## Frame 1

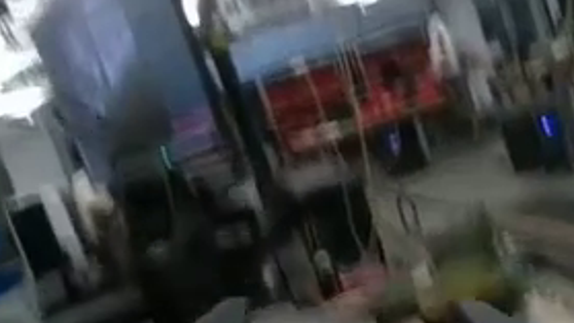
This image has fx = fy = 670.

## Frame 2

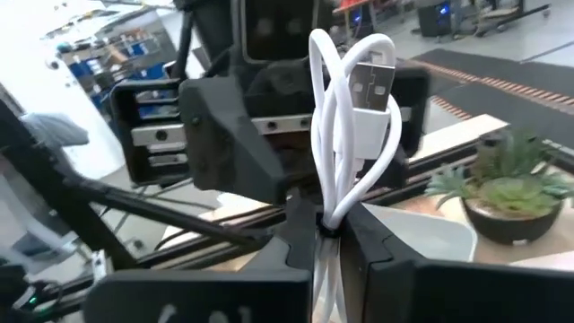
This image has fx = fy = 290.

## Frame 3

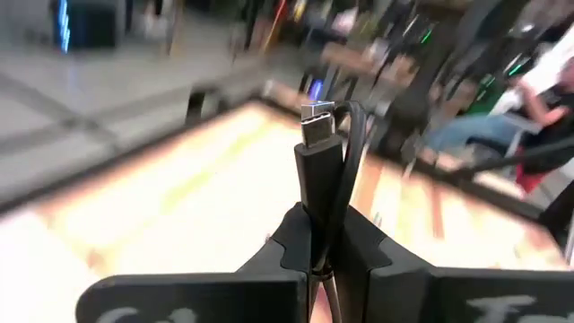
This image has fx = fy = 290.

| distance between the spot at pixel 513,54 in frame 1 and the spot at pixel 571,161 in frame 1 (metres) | 0.98 |
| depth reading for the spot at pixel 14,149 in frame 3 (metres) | 1.65 |
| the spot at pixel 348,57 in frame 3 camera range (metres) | 1.98 |
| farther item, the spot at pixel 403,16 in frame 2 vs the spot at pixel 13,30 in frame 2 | spot at pixel 403,16 in frame 2 |
